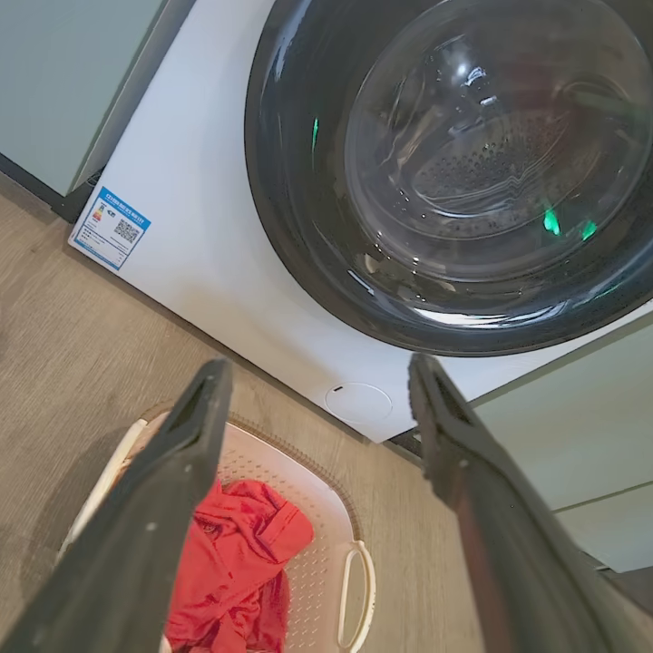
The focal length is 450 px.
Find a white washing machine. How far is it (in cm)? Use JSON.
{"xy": [448, 178], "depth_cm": 49.1}
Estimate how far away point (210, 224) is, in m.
0.55
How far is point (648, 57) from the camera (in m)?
0.37
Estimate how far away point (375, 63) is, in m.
0.41
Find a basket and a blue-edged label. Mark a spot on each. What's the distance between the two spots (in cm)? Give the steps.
Basket: at (319, 568), depth ≈ 52.7 cm
Blue-edged label: at (110, 229), depth ≈ 57.5 cm
Difference in the image plane ≈ 49.5 cm
Depth difference = 57.5 - 52.7 = 4.8 cm
Total distance = sqrt(difference in the image plane^2 + depth difference^2) = sqrt(49.5^2 + 4.8^2) = 49.7 cm
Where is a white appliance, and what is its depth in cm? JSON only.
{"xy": [170, 229], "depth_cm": 56.2}
